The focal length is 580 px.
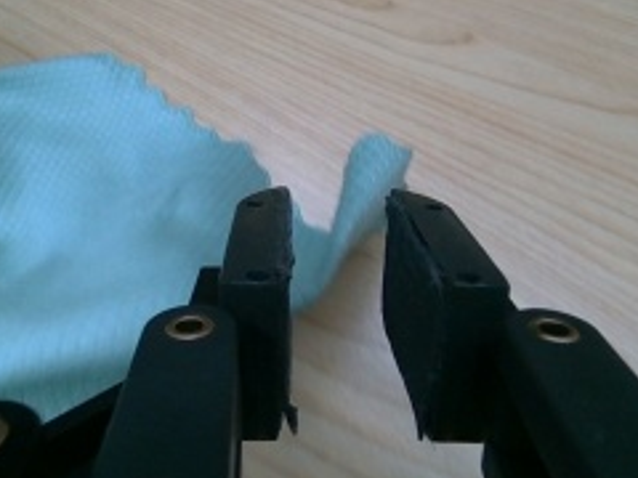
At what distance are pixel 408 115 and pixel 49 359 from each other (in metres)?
0.130

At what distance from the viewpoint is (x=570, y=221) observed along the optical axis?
17.1 cm

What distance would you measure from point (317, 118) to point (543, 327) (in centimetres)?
13.3

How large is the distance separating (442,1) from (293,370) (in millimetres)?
152

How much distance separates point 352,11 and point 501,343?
0.578ft

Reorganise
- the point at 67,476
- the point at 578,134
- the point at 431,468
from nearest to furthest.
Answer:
the point at 67,476 → the point at 431,468 → the point at 578,134

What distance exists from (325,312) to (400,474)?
44 mm

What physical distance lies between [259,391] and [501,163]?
0.433 ft

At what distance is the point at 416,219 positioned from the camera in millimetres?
91

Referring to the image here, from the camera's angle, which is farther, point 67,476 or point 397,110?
point 397,110

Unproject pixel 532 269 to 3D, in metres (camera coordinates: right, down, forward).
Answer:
(0.059, 0.008, 0.163)

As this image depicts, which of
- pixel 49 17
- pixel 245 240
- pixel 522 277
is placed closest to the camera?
pixel 245 240

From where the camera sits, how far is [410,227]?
0.091m

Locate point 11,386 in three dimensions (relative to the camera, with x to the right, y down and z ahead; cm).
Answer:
(-7.0, 3.4, 12.9)

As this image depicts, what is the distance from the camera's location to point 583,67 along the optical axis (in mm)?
200

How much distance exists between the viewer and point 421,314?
83mm

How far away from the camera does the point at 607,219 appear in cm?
17.1

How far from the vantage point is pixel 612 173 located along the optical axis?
0.585ft

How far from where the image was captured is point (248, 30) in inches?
8.48

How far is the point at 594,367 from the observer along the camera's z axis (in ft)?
0.217

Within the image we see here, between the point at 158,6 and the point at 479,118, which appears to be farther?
the point at 158,6

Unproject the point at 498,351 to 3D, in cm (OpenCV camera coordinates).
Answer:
(2.3, 1.4, 7.5)

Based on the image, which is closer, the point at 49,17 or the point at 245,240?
the point at 245,240
